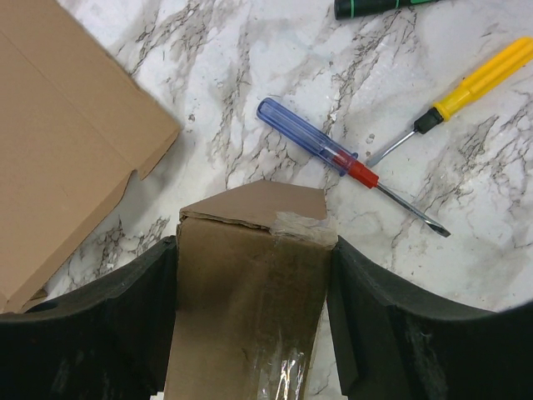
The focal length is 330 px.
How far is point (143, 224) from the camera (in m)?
0.340
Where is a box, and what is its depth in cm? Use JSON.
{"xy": [254, 242], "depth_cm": 12.1}
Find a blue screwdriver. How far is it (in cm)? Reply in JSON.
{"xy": [272, 112], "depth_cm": 28.2}
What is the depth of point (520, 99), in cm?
25.8
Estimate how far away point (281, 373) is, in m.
0.125
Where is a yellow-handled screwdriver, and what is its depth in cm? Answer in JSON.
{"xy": [517, 54], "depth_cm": 24.1}
